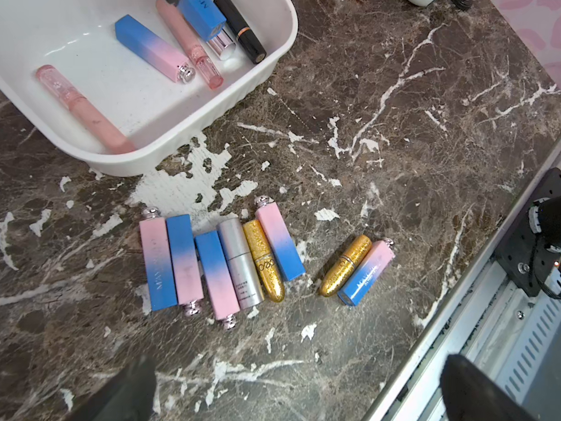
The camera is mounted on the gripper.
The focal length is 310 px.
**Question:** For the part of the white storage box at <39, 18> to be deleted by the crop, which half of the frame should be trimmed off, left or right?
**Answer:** Left.

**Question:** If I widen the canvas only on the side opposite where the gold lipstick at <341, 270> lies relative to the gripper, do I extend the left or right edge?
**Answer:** Left.

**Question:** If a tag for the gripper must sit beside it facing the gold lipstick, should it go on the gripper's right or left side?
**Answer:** Right.

